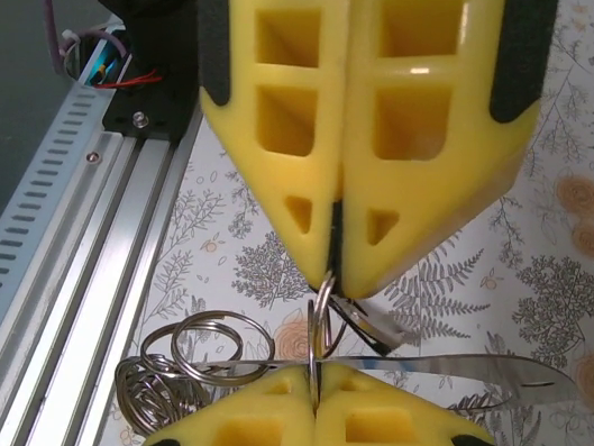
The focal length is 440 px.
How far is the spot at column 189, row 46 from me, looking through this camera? 38.8 cm
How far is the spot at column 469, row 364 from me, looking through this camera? 28.1 cm
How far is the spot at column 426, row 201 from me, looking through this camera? 6.1 cm
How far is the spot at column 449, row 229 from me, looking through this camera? 6.8 cm
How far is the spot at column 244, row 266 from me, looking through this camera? 31.8 cm
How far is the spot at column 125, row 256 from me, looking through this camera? 32.5 cm
